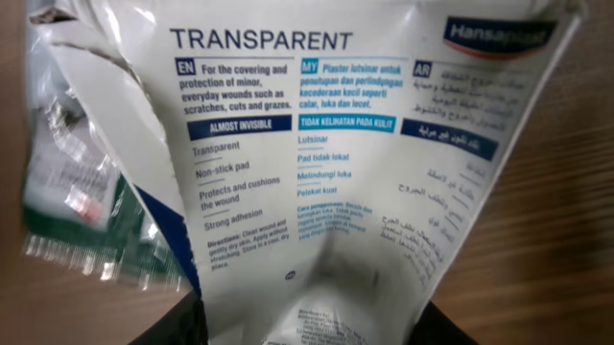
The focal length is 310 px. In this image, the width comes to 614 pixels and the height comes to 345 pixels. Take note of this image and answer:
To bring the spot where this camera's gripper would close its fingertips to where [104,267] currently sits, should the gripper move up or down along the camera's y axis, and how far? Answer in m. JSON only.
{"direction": "down", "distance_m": 0.038}

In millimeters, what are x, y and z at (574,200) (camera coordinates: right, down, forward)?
(179, 18, 206)

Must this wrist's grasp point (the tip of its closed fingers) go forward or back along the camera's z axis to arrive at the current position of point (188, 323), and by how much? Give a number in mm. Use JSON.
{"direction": "back", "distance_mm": 33}

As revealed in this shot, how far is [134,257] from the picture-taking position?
22.9 cm

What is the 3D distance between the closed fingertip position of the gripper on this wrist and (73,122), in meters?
0.184

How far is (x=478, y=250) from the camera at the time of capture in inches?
8.71

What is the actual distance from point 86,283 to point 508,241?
315 millimetres

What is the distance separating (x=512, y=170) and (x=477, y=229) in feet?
0.152

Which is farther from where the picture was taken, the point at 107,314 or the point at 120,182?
the point at 107,314

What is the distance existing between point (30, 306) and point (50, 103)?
172mm

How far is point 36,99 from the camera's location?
0.618 ft

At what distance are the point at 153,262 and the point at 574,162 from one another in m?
0.296

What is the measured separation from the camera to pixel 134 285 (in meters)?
0.237

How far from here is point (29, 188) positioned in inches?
8.11

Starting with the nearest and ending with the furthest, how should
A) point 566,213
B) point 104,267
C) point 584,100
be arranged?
point 584,100 → point 566,213 → point 104,267

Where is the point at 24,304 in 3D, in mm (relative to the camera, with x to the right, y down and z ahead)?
(-225, 104, 245)

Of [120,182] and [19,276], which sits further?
[19,276]

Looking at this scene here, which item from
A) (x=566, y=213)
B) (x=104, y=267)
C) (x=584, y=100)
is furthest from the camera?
(x=104, y=267)

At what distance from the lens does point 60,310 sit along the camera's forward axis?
24.6 centimetres

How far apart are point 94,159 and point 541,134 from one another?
0.926ft

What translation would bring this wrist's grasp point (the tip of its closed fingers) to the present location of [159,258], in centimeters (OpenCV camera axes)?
(-10.8, 2.9, 13.3)

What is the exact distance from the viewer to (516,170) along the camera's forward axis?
7.91 inches

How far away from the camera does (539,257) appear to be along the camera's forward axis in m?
0.221

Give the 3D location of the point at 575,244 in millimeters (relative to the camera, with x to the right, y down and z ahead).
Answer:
(189, 50, 217)

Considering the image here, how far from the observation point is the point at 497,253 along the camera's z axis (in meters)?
0.221

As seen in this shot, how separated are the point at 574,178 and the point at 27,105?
353 mm
